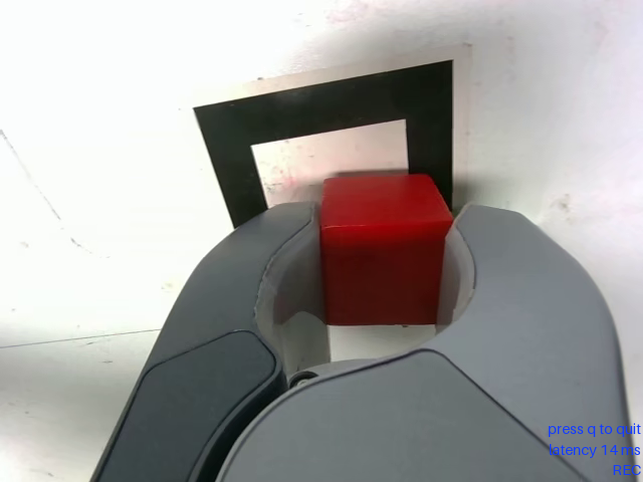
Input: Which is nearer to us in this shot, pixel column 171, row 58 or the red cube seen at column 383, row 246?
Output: the red cube seen at column 383, row 246
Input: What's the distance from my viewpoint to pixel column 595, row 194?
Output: 15.8 centimetres
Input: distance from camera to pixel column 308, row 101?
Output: 14.3 centimetres
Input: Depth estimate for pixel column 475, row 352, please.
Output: 6.2 centimetres
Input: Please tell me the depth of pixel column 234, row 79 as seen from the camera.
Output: 13.9 centimetres
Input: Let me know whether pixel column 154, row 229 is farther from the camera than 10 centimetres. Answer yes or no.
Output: yes
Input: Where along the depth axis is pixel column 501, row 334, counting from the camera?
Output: 6.4 centimetres
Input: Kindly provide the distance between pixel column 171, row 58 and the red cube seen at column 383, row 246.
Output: 9.9 centimetres
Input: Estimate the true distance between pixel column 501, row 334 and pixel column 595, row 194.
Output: 13.0 centimetres
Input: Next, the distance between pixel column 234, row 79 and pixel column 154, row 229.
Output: 7.7 centimetres
